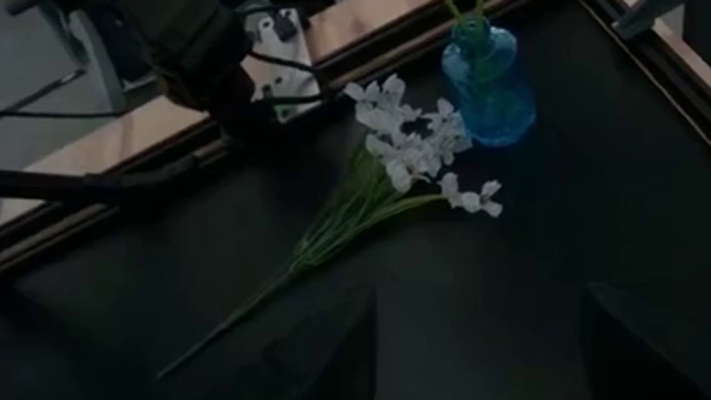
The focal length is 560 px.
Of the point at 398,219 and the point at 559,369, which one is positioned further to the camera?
the point at 398,219

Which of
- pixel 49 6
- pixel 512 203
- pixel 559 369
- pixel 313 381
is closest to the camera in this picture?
pixel 313 381

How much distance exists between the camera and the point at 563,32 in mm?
522

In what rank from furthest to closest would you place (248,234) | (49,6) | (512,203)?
1. (49,6)
2. (248,234)
3. (512,203)

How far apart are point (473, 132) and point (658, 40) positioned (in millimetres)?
176

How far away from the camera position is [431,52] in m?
0.573

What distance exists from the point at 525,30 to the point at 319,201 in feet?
0.862

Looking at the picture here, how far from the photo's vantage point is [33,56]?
3.021 m

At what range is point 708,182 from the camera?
0.380 m

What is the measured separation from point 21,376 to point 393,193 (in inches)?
15.56

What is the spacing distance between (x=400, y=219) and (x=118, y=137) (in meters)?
0.419

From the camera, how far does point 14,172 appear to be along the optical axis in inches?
22.97

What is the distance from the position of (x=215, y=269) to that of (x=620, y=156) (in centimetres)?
37.0

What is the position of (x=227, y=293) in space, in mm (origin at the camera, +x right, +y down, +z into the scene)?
(-112, 83, 520)

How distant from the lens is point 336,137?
572 millimetres

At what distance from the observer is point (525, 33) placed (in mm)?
543

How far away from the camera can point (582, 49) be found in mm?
500

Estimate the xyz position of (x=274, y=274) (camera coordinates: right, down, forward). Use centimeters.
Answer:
(-7.0, 6.6, 51.0)

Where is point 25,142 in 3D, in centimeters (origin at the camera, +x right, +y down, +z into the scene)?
(-136.9, -23.8, 255.7)

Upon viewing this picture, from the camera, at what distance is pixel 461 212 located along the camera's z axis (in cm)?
45.9

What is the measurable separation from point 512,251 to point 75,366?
0.411 m

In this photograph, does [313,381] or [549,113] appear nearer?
[313,381]

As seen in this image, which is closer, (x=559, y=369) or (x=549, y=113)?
(x=559, y=369)
